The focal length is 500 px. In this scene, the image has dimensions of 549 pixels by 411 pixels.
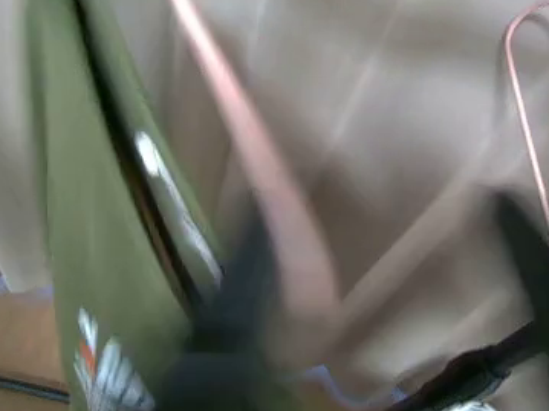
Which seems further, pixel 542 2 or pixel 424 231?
pixel 424 231

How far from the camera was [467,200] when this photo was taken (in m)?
0.509

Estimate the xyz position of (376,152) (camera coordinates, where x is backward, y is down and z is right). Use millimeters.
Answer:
(-481, -52, 101)

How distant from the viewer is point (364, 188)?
529mm

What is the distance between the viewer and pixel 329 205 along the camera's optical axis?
564 millimetres

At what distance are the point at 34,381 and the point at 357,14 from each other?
897 mm

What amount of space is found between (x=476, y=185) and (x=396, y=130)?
0.358 ft

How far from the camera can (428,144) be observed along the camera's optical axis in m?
0.457

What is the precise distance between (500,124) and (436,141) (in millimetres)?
59

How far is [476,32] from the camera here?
0.360 m

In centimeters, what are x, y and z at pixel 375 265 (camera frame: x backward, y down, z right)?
(-63.9, 7.8, 13.2)

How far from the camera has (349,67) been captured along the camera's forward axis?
0.415m

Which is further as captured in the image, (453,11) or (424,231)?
(424,231)

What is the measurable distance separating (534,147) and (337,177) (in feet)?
0.646

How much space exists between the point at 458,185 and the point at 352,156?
0.368 ft

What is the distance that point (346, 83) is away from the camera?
427 millimetres

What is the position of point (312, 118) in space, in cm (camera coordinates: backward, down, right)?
(-46.9, -8.1, 3.7)

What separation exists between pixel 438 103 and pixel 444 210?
14.7 cm

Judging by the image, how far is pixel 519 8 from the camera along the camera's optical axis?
0.337 m

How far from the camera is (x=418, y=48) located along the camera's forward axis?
0.383 metres
